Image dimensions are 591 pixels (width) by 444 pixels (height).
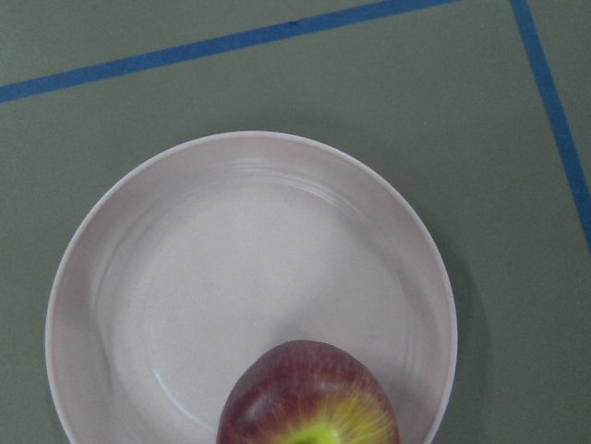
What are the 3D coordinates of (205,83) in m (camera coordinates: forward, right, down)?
(0.252, -0.053, -0.082)

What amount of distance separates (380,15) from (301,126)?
82 mm

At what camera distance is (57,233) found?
0.244 m

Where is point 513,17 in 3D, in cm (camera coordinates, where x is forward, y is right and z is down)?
(25.2, 12.9, -12.2)

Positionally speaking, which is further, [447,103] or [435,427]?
[447,103]

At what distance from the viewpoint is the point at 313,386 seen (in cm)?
16.8

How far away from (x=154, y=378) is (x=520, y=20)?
11.48 inches

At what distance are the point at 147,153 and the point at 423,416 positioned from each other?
0.204 meters

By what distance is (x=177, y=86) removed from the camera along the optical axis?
0.252 m

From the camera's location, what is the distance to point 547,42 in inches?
9.83

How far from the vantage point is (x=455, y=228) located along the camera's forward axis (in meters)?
0.239

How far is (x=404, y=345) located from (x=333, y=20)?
0.622ft

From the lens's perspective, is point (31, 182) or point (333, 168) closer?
point (333, 168)

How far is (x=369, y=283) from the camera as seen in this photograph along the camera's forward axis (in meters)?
0.232

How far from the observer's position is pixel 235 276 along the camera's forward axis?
0.236 metres

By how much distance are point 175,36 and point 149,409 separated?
21.2 centimetres

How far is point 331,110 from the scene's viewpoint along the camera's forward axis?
0.814 feet

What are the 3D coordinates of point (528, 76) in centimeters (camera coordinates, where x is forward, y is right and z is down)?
(24.8, 13.5, -8.5)

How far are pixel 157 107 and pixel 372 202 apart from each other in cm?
13.6

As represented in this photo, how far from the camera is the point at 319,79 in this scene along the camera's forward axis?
0.821 feet

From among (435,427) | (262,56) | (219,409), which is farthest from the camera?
(262,56)

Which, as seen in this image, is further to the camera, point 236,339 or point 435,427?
point 236,339

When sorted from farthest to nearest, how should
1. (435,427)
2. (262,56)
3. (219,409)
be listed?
(262,56)
(219,409)
(435,427)
